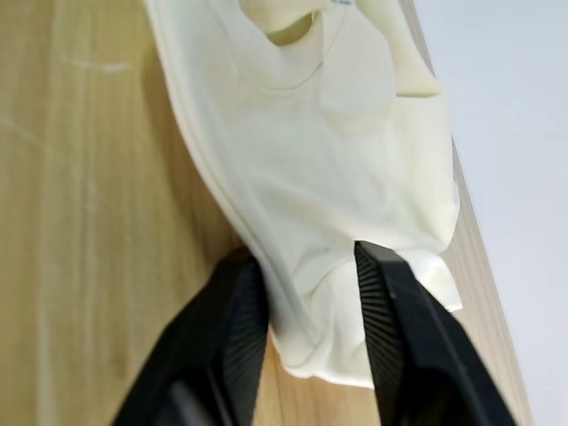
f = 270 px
Does the spot at (320,52) or the spot at (27,413) sit farther from the camera? Tell me briefly.
=> the spot at (320,52)
I want to know how far the spot at (122,109) is from the camera. Tell me briefly.
=> About 0.084 metres from the camera.
Say how far the spot at (142,250) is from the spot at (27,413). Tell me briefly.
=> It's about 0.049 metres.
Camera-to-spot at (370,349) range? Tell me briefly.
=> I'd estimate 0.072 metres.
what is distance of the spot at (142,250) to the camera
Tell me briefly.
=> Estimated at 0.080 metres.
